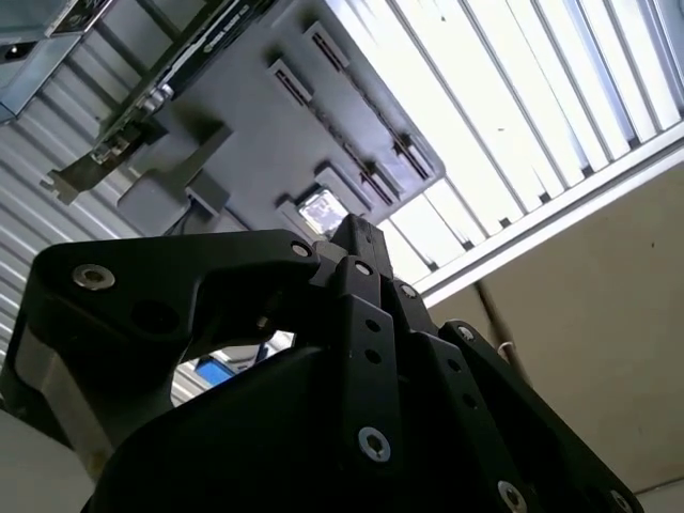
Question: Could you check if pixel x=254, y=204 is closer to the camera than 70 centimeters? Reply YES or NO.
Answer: YES

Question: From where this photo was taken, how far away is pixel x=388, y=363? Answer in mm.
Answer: 82 millimeters

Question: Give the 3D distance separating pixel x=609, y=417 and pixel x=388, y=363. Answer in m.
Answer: 1.656 meters

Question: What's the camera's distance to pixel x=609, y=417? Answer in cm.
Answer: 138.6 centimeters

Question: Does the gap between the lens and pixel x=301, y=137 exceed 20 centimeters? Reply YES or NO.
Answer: YES

